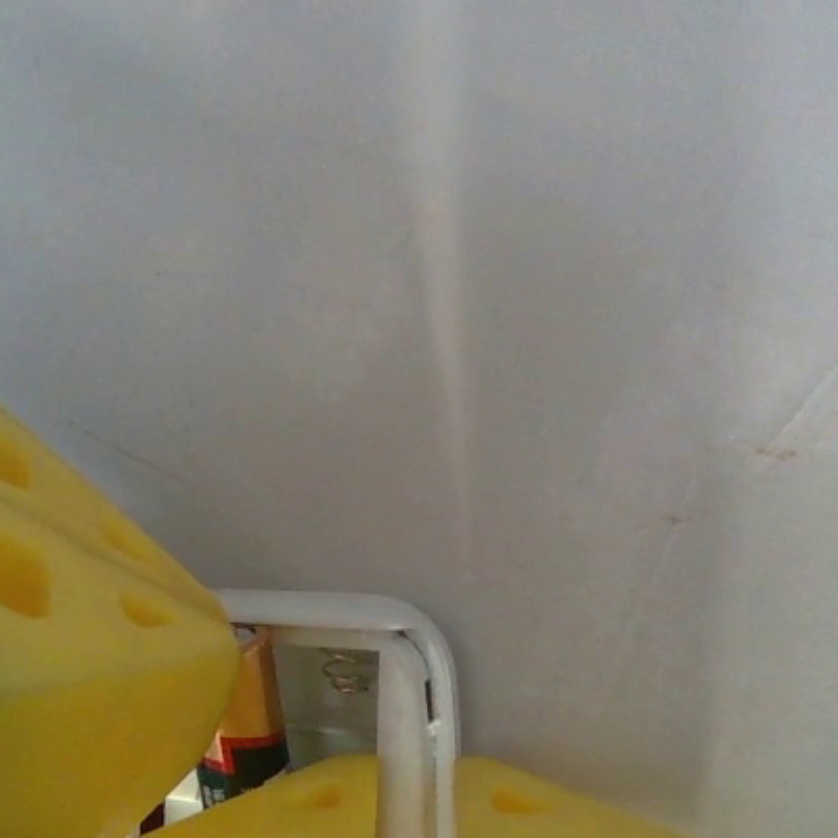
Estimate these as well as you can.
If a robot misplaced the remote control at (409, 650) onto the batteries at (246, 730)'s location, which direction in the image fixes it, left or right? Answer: Right
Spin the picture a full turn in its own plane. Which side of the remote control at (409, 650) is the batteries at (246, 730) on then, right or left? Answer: Left
